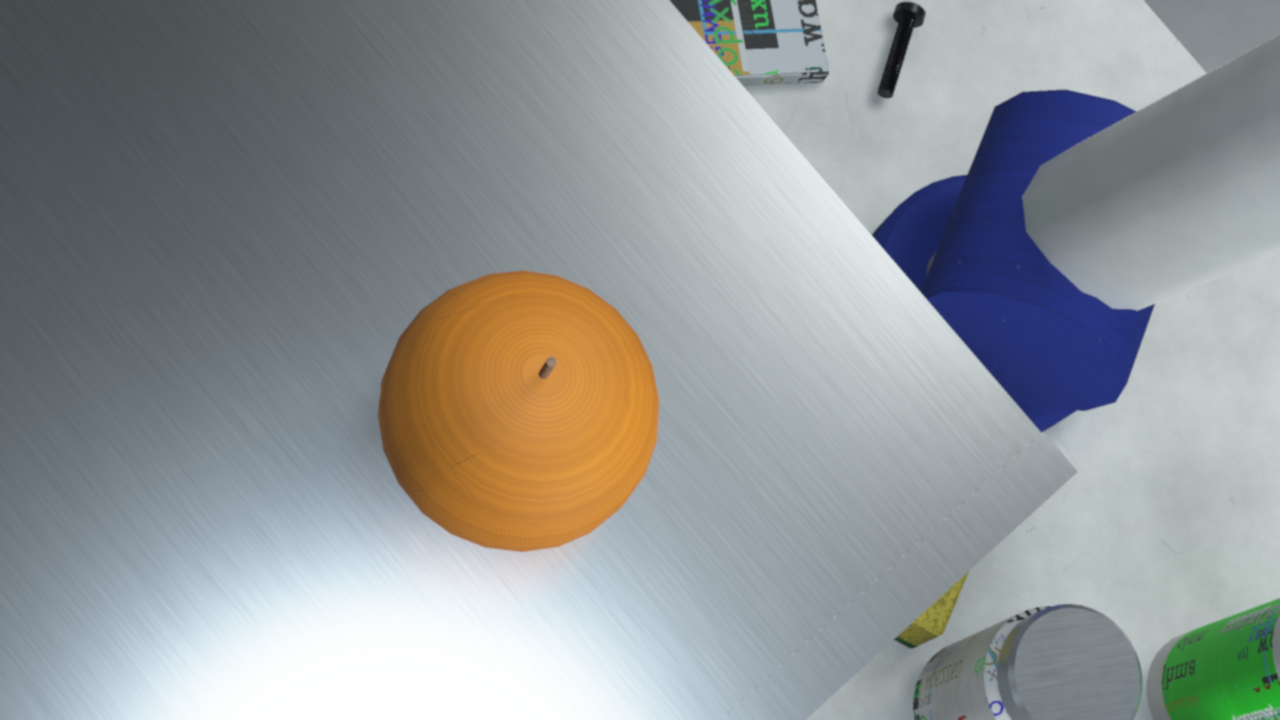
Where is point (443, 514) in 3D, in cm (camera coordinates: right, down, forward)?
(-4.8, 3.8, 51.2)

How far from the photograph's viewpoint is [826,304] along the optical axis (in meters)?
0.595

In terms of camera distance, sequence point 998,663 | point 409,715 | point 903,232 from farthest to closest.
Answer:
point 903,232, point 998,663, point 409,715

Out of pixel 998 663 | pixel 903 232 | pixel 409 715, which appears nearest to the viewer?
pixel 409 715

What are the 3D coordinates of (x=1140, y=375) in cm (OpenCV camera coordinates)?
(23.6, 0.7, 98.5)

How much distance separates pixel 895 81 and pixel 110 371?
534 millimetres

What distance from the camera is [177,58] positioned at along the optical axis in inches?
22.49

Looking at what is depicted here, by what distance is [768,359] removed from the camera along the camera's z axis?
58.5cm

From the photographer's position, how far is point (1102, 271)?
81.2cm

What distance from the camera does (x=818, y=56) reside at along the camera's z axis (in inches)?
38.71

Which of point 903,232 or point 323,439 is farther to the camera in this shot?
point 903,232

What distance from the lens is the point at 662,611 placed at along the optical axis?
55.7 centimetres

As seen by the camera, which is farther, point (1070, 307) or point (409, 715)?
point (1070, 307)

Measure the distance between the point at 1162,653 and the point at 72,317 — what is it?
567 millimetres

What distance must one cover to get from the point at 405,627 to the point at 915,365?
16.4cm

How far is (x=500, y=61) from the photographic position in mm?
593

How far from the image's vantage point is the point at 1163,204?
76.3 centimetres

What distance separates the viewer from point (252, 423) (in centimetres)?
54.6

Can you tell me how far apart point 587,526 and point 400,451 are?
50 millimetres

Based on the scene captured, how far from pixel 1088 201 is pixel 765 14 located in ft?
0.781

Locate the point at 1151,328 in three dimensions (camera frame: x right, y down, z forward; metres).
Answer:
(0.243, -0.015, 0.994)

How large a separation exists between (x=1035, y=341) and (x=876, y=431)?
0.923ft

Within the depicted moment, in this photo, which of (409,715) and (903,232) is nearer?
(409,715)
